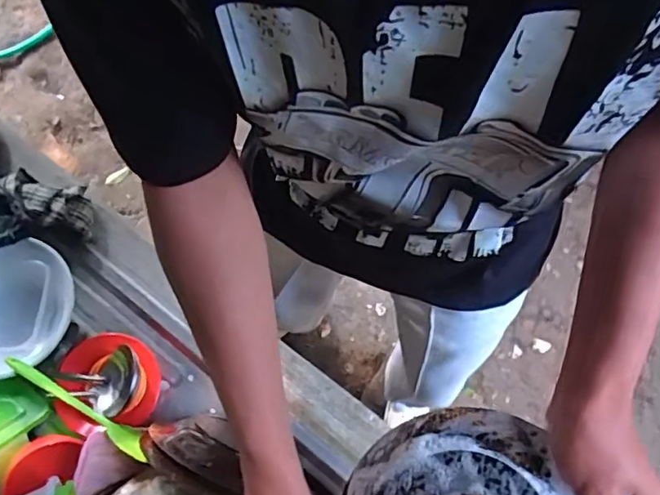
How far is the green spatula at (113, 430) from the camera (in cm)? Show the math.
Opposite edges: (7, 363), (141, 448)
Physical span ≈ 17.7 cm
Apparent span = √((141 − 7)² + (448 − 363)²) = 159 px
Focal length ≈ 550 px
Depth = focal length × physical span ÷ apparent span = 550 × 17.7 ÷ 159 = 61.2 cm
